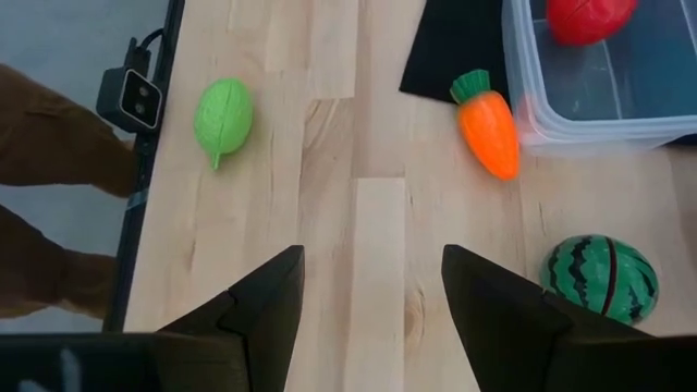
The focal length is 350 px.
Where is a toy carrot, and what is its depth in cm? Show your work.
Location: (485, 118)
Edges: (469, 72), (504, 178)
Size in pixels = √((504 - 469)² + (178 - 72)²) = 112 px
Real size ≈ 8.8 cm
Depth = focal length · real size / size in pixels = 350 · 8.8 / 112 = 27.5 cm
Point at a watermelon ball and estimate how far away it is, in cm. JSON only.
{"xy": [596, 272], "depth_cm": 20.6}
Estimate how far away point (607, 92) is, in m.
0.287
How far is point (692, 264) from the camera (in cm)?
25.2
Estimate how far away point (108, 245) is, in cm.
125.3
